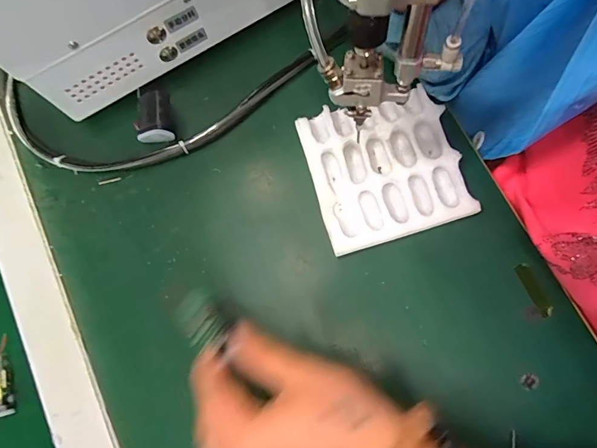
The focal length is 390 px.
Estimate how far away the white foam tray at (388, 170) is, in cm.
35.7
